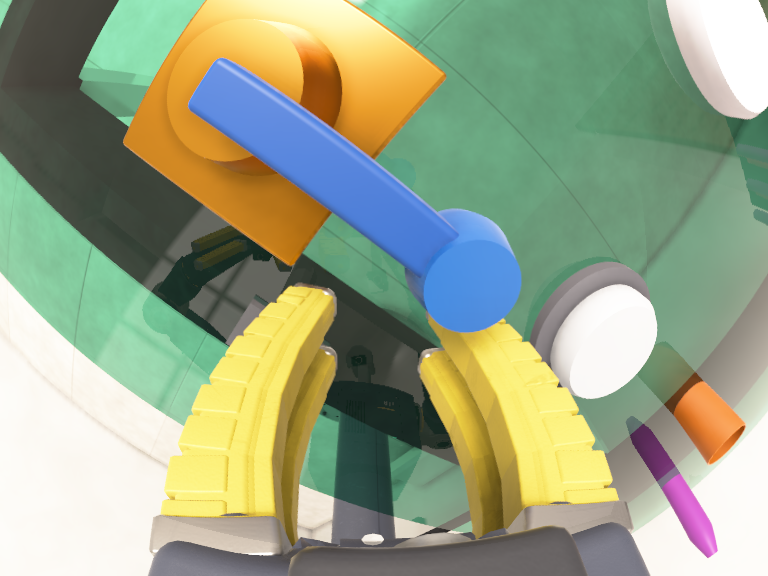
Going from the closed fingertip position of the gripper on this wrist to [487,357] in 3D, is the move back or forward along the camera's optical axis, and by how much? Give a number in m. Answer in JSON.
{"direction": "back", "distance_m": 0.045}

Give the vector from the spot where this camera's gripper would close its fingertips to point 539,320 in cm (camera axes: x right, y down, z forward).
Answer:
(10.9, 0.1, 6.9)

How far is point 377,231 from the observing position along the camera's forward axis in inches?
2.80

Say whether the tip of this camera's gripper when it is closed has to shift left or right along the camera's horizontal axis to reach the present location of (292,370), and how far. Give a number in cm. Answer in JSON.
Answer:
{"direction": "left", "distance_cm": 2.4}

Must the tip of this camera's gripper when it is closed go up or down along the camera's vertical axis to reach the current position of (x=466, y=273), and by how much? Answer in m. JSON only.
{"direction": "up", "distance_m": 0.025}

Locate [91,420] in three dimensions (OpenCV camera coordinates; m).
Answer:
(-1.731, 0.784, 1.338)

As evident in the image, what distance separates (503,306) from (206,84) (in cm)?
8.5

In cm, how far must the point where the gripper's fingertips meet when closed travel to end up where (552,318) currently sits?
13.0

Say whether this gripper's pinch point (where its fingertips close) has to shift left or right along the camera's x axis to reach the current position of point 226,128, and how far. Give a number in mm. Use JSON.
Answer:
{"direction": "left", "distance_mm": 31}

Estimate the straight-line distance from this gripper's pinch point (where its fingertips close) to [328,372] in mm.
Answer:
27

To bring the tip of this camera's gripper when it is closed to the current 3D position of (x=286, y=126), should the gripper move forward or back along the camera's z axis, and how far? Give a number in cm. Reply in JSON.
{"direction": "back", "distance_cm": 8.5}

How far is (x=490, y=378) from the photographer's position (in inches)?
3.58

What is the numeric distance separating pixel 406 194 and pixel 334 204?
0.050ft

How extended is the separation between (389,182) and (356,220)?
11 mm

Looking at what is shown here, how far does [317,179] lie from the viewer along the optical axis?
0.215ft

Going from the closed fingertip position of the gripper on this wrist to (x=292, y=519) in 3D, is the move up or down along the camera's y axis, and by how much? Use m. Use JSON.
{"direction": "down", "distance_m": 0.043}

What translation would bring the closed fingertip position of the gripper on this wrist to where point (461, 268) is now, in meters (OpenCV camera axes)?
(0.019, -0.026, -0.072)

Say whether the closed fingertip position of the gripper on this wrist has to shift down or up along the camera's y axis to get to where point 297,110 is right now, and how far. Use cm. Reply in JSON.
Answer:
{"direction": "up", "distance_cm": 5.7}

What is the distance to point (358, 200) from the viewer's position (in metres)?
0.068

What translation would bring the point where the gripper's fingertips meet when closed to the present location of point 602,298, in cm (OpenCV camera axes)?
(14.3, -1.5, 4.1)
